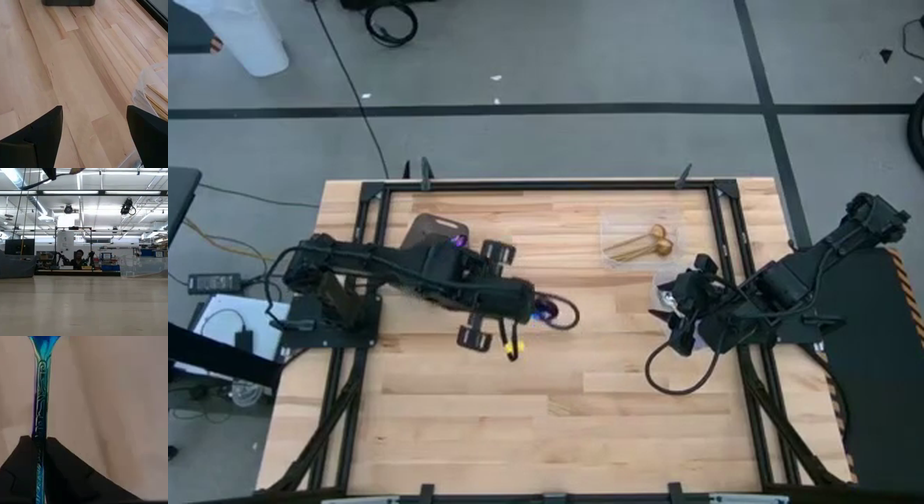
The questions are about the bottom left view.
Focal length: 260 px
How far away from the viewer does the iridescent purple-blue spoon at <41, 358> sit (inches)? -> 3.7 inches
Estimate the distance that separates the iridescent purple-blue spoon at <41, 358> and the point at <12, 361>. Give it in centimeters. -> 27.1 centimeters
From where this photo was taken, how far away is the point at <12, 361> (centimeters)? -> 34.5 centimeters
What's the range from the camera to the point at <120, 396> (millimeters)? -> 344 millimeters
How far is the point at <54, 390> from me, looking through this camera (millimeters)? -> 348 millimeters
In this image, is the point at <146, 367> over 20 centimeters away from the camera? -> Yes
